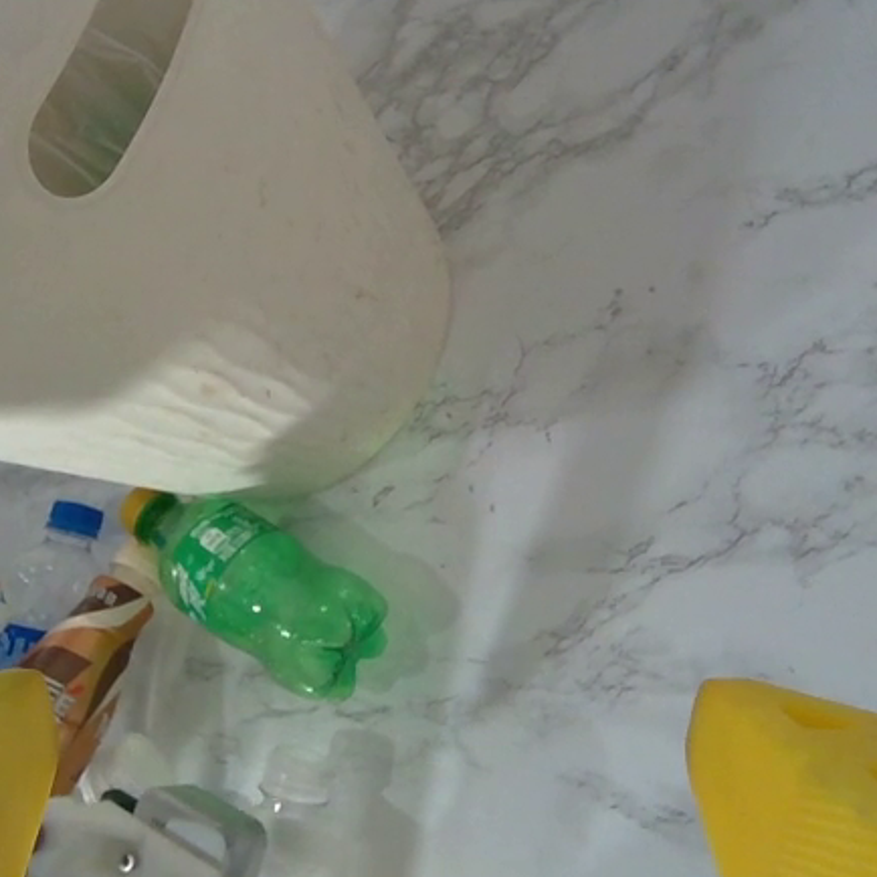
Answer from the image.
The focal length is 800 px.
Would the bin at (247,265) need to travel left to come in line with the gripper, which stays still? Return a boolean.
False
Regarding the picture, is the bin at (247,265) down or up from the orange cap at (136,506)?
Up
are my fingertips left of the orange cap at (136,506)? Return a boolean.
False
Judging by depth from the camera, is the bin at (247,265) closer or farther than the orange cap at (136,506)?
Closer
